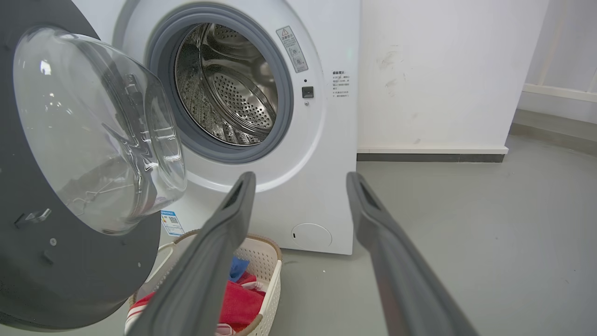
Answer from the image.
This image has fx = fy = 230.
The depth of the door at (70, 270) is 202 mm.
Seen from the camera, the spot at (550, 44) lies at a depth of 1079 mm.
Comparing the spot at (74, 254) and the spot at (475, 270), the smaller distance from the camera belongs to the spot at (74, 254).
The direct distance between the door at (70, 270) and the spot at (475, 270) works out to 812 mm.
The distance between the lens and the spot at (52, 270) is 185 mm.
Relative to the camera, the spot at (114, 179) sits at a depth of 282 mm.
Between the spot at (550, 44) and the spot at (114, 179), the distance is 1818 mm.
